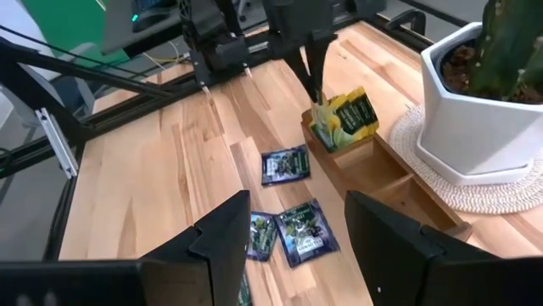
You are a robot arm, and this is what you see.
For alignment with the wooden tray seen at [399, 191], the direction of travel is right.
The wooden tray seen at [399, 191] lies ahead of the gripper tips, along the gripper axis, by 194 mm.
